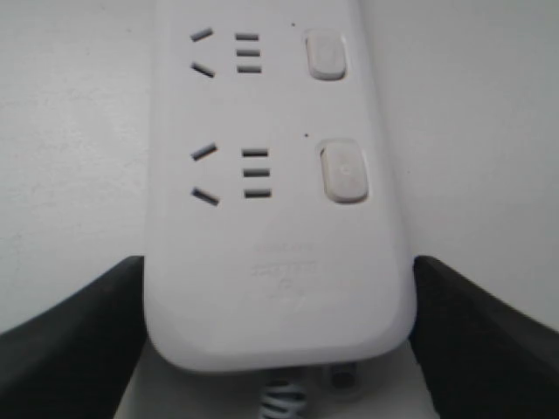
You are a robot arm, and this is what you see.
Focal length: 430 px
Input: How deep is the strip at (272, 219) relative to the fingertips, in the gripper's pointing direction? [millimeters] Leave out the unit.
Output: 8
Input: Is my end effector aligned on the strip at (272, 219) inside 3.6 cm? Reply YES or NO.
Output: YES.
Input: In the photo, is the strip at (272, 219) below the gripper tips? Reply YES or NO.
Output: NO.
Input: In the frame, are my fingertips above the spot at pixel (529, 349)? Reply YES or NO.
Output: YES.
